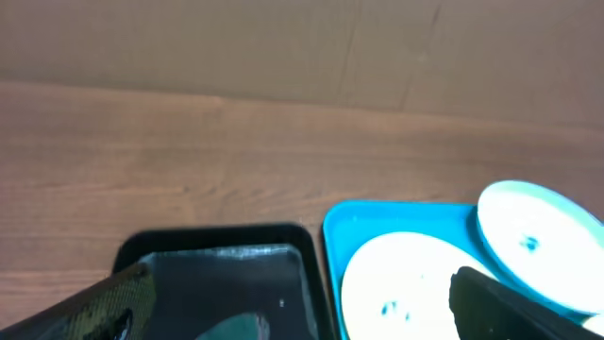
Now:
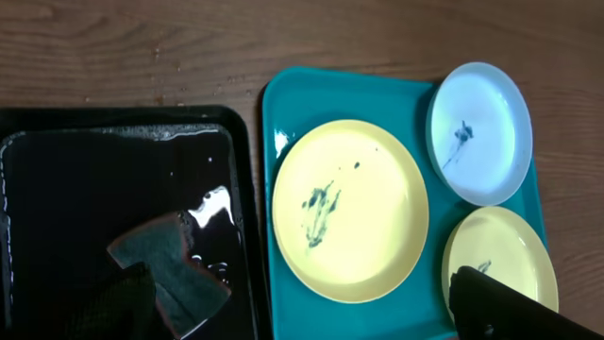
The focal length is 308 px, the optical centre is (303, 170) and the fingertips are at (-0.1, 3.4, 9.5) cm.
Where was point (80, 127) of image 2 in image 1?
[189, 248]
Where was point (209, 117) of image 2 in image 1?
[281, 236]
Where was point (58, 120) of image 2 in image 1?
[176, 242]
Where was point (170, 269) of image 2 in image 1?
out of view
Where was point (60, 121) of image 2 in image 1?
[177, 243]
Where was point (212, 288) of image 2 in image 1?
out of view
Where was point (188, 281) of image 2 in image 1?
out of view
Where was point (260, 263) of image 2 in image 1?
out of view
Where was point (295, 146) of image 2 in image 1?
[357, 253]
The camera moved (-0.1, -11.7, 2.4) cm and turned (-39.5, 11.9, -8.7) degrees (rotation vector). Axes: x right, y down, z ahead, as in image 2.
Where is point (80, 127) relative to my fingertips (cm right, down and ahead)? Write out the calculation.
Same point in image 1: (189, 248)
Lens distortion: small
Without the rotation = (189, 248) rotated by (39.5, -11.9, 8.7) degrees = (96, -9)
Parallax in y = -9 - 127 = -136 px
Pixels from centre = -9 - 170 = -179 px
Depth = (focal length × move down - pixels from centre × move ahead) / parallax = (308 × (-11.7) - (-179) × 2.4) / (-136) = (-3603.6 - (-429.6)) / (-136) = -3174 / (-136) = 23.3 cm
Right of the camera ≈ -17.1 cm
Down from the camera ≈ -3.4 cm
From the fingertips = (right, down, depth) - fingertips = (-17.1, -3.4, 23.3) - (-0.1, 3.4, 9.5) = (-17.0, -6.8, 13.8) cm
If I closed now, would that point be between the fingertips? no
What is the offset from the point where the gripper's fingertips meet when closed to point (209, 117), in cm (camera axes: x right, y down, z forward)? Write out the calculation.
Same point in image 1: (281, 236)
Lens distortion: small
Without the rotation = (281, 236) rotated by (39.5, -11.9, 8.7) degrees = (213, -3)
Parallax in y = -3 - 117 = -120 px
Pixels from centre = -3 - 170 = -173 px
Depth = (focal length × move down - pixels from centre × move ahead) / parallax = (308 × (-11.7) - (-173) × 2.4) / (-120) = (-3603.6 - (-415.2)) / (-120) = -3188.4 / (-120) = 26.6 cm
Right of the camera = (x - centre x) × depth / focal length = (209 - 303) × 26.6 / 308 = -8.1 cm
Down from the camera = (y - centre y) × depth / focal length = (117 - 170) × 26.6 / 308 = -4.6 cm
From the fingertips = (right, down, depth) - fingertips = (-8.1, -4.6, 26.6) - (-0.1, 3.4, 9.5) = (-8.0, -8.0, 17.1) cm
If I closed now, would that point be between the fingertips? no
